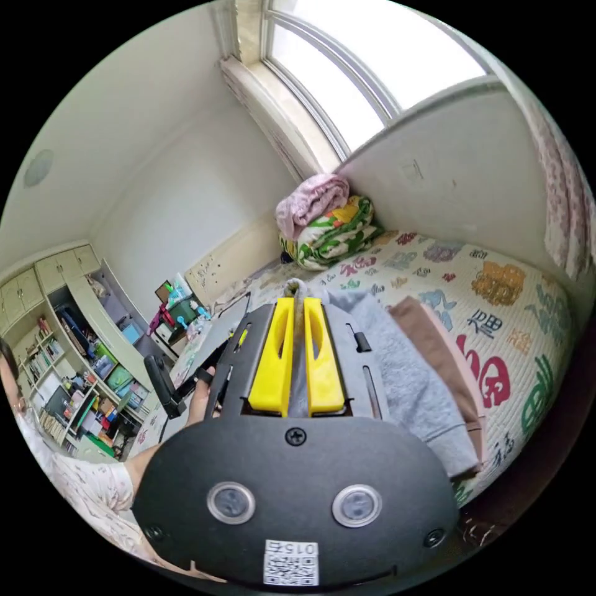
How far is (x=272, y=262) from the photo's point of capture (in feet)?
12.091

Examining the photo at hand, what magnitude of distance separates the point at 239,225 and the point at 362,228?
100.18 inches

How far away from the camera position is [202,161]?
2627 mm

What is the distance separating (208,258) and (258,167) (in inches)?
86.34

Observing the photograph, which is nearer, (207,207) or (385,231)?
(385,231)

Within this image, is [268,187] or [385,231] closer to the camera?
[385,231]

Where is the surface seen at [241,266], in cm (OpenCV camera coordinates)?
(-113.5, -83.9, 364.4)

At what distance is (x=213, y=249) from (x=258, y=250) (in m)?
0.975

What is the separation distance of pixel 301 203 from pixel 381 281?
4.200 feet

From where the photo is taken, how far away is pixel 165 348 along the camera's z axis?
10.425 ft

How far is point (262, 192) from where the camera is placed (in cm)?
312.8

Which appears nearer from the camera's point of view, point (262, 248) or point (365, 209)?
point (365, 209)

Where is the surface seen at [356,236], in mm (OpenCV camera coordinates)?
(713, -790, 1846)

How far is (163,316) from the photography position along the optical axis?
314.2 cm

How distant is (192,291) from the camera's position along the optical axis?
3.594 metres

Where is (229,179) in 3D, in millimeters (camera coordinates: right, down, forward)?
(-1325, -2559, 2904)

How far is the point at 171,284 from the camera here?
344.6cm

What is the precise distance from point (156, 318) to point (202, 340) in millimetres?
1926

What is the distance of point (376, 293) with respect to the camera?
1.124 meters

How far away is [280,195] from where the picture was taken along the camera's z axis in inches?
126.15

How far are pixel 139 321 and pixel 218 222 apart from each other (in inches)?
125.64
